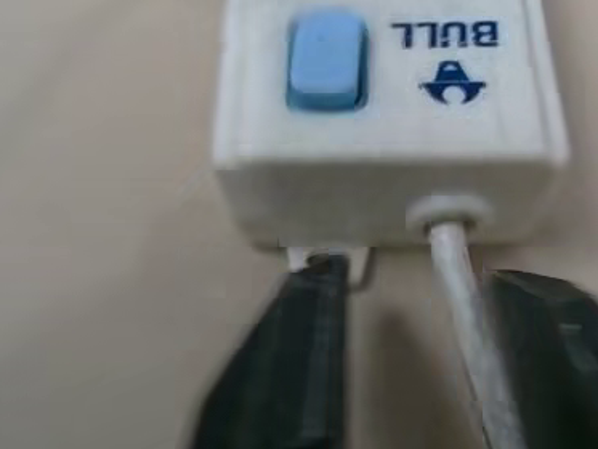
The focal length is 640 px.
**Find the distance between the power strip at (388,29) and the camera.**
4.3 inches

**Range to point (201,218)?**
5.4 inches

**Let me check the distance from the power strip at (388,29) to point (201,218).**
2.2 inches

**Compute the depth of point (507,145) in camera coordinates.**
3.9 inches

**How far is point (274,165) to point (377,84)?**
0.9 inches

**how far away is point (274,165) from the camera in this shot**
4.0 inches

**Can you tell how far point (377,84) is from the camera?**
4.1 inches

**Give the 3D distance separating point (313,141) and point (457,132).**
0.9 inches

